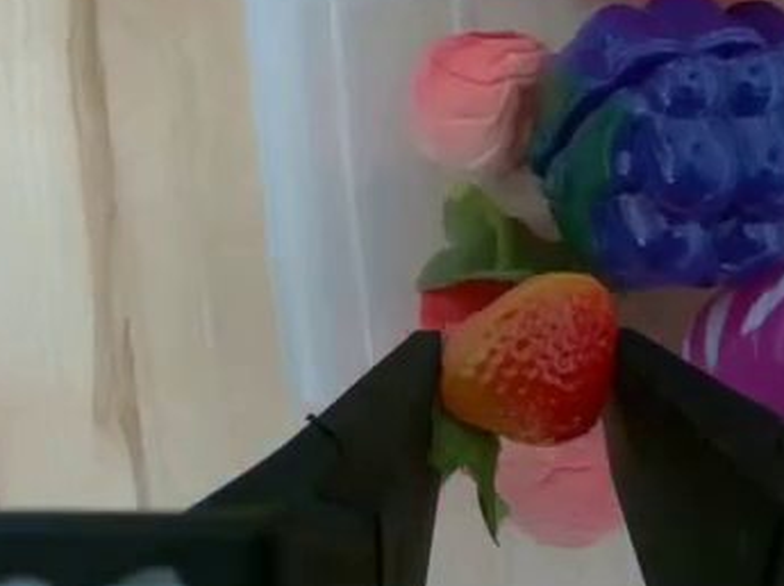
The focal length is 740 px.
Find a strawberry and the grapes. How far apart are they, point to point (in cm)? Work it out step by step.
Strawberry: pixel (530, 360), depth ≈ 8.9 cm
Grapes: pixel (744, 139), depth ≈ 10.4 cm
Offset across the image ≈ 4.3 cm
Depth offset = 10.4 - 8.9 = 1.5 cm
Total distance = √(offset across the image² + depth offset²) = √(4.3² + 1.5²) = 4.6 cm
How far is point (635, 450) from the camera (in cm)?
8.8
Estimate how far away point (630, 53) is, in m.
0.105
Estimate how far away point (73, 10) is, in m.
0.180
